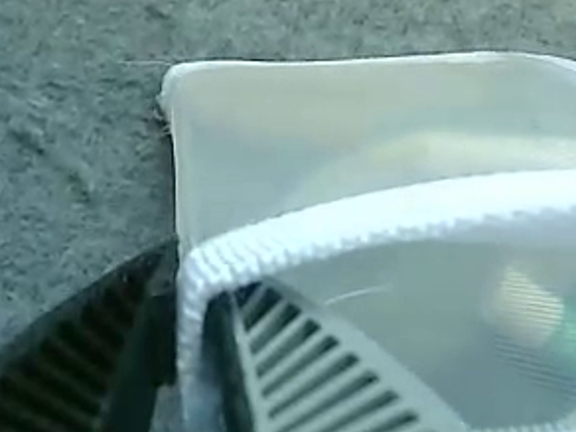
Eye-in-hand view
Give me the depth of the spot at (401, 200).
Answer: about 124 mm
How far off is the spot at (58, 208) from whoever took this picture?
Answer: about 295 mm
Would you say the spot at (30, 143) is behind the spot at (365, 371), depth-wise, from the camera's view? Answer yes or no.
Answer: yes
I need to know which of the spot at (200, 318) and the spot at (395, 97) is farther from the camera.
Answer: the spot at (395, 97)
I want to know how far the spot at (348, 239) is from the camera.
Answer: about 120 mm
